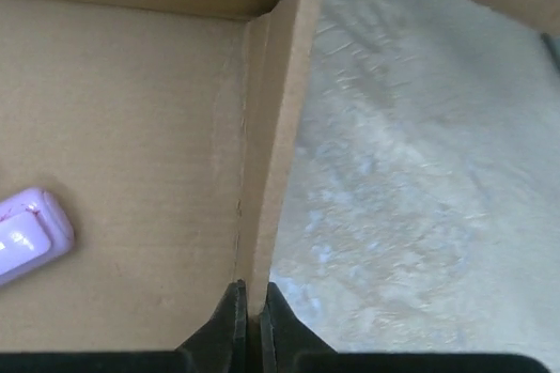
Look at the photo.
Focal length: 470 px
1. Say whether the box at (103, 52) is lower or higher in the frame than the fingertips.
higher
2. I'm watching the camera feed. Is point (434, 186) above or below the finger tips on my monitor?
above
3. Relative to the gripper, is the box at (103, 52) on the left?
yep
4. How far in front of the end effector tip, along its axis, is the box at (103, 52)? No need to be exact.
6 cm
